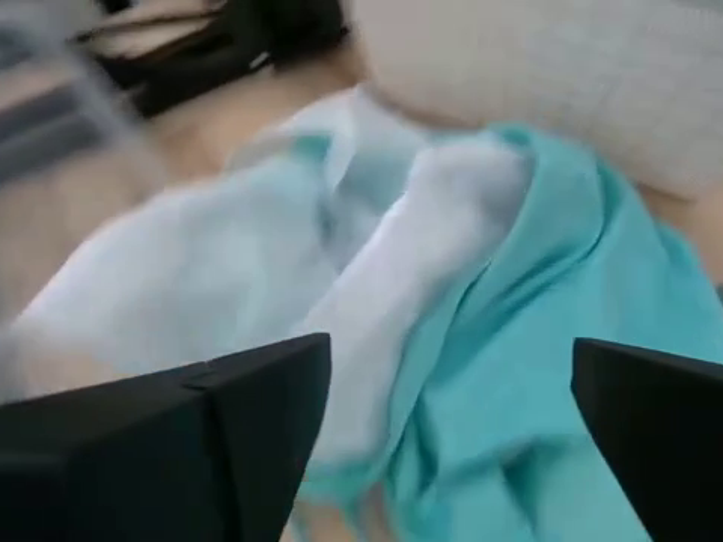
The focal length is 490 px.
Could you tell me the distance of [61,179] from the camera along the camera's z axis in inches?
20.21

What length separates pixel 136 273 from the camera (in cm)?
28.5

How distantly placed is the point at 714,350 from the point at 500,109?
0.259 meters

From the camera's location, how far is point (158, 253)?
28.9cm

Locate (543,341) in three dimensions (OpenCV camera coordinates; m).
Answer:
(0.104, 0.040, 0.273)

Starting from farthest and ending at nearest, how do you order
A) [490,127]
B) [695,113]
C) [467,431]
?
[490,127], [695,113], [467,431]

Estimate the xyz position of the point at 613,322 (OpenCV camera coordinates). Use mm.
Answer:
(147, 30, 273)

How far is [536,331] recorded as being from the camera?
0.275 meters

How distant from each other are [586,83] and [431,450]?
0.913ft

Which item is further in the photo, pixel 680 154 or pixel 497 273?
pixel 680 154

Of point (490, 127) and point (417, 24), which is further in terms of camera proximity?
point (490, 127)

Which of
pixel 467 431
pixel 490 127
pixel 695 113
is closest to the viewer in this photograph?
pixel 467 431

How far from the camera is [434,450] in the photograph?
0.266 meters

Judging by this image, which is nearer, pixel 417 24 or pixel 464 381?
pixel 464 381

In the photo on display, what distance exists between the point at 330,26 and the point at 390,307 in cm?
39.4

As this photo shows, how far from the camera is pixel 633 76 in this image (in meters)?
0.315

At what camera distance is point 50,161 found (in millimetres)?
525

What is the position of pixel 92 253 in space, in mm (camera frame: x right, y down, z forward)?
(-148, -9, 285)

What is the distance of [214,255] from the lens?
0.972 ft

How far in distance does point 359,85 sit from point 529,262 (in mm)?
321

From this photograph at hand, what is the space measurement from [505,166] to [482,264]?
6.1 centimetres

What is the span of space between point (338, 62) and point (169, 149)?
200mm

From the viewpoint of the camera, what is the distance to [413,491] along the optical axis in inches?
10.76
